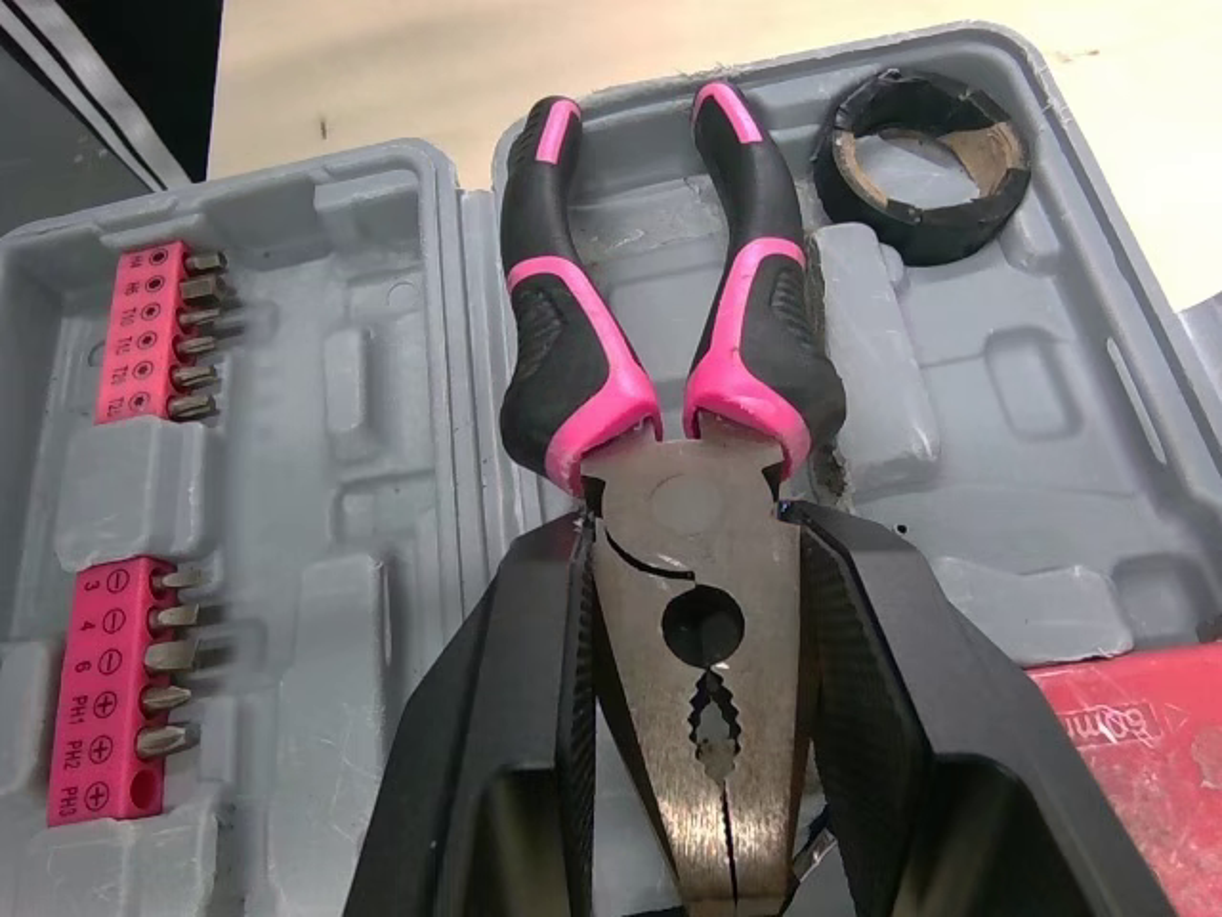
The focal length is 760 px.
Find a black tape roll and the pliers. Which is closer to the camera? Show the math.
Black tape roll: at (936, 106), depth ≈ 16.7 cm
Pliers: at (694, 549), depth ≈ 8.9 cm
Compare the depths: 8.9 < 16.7
Closer: pliers
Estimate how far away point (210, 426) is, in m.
0.166
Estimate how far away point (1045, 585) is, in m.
0.123
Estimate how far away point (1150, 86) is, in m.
0.179
